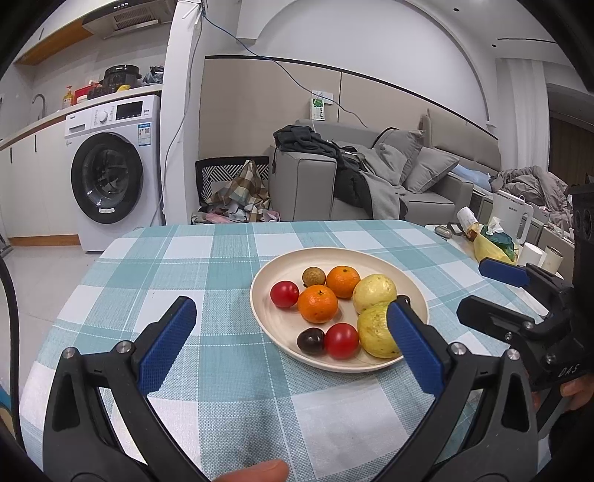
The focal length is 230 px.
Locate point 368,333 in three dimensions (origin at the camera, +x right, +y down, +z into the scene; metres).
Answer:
(0.064, 0.083, 0.169)

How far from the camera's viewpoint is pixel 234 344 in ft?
0.621

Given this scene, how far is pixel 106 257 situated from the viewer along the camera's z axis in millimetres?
284

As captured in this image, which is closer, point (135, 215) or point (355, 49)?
point (135, 215)

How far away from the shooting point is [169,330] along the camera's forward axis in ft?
0.260

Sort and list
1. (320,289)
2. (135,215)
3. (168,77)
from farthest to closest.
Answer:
(135,215) → (168,77) → (320,289)

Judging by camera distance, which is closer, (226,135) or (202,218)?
(202,218)

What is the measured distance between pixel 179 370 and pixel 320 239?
312mm

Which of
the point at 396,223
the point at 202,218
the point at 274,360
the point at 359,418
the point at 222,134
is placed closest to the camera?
the point at 359,418

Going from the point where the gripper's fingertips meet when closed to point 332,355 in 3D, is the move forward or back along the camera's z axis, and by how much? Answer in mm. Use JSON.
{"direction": "forward", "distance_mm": 40}

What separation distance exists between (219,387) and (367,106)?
1.839 metres

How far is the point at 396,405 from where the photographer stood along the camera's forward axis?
13.2 cm

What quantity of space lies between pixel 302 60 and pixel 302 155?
0.940m

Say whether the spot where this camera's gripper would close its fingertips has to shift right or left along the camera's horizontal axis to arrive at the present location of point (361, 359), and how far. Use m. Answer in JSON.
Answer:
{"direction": "right", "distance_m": 0.064}

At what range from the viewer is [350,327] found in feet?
0.584

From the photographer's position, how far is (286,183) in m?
1.070

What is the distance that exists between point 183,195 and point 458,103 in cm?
266.6

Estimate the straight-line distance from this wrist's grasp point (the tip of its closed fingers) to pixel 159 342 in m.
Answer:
0.079

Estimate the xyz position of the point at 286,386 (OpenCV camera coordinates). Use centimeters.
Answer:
(-0.4, 12.3, 15.3)

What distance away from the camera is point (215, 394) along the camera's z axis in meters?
0.139

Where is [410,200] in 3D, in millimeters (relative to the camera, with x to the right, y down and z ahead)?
(643, -177, 1103)

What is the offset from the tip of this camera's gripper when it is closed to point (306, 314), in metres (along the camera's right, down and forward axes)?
(0.015, 0.043, 0.077)

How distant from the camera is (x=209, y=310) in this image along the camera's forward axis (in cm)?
22.6

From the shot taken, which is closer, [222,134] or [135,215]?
[135,215]

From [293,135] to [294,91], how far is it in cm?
62.8

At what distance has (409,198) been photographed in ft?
3.701

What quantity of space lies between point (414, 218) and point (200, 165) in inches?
52.46
